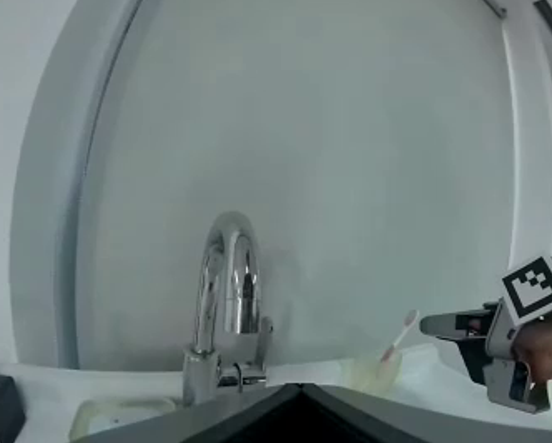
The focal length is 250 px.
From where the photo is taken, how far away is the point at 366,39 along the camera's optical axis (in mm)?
608

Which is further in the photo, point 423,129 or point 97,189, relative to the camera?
point 423,129

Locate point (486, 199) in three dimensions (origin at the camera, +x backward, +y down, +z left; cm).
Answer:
(-77.1, -10.8, -78.5)

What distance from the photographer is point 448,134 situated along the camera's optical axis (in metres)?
0.70

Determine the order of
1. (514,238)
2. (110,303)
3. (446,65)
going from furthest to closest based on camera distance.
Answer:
1. (514,238)
2. (446,65)
3. (110,303)

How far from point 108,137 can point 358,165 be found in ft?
1.71

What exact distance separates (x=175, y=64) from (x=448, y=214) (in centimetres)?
81.6

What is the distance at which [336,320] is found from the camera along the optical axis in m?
0.54

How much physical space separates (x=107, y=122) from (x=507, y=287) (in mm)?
647

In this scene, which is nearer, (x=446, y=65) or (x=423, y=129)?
(x=423, y=129)

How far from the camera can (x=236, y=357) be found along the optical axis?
1.497ft

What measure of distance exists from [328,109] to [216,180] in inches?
11.98

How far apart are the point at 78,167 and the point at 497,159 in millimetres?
1342

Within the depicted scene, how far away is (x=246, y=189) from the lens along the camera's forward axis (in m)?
0.49

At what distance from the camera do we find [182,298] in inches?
17.31

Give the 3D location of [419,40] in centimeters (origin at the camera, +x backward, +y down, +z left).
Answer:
(-68.5, -62.1, -46.1)

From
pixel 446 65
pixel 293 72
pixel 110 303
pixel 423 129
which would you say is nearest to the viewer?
pixel 110 303

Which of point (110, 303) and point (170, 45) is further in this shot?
point (170, 45)

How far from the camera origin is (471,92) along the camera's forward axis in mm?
770

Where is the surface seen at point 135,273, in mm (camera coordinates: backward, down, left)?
(-416, 88, 254)

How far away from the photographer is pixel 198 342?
0.823 feet

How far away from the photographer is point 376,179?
59.1cm

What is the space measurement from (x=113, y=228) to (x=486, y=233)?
1137 millimetres
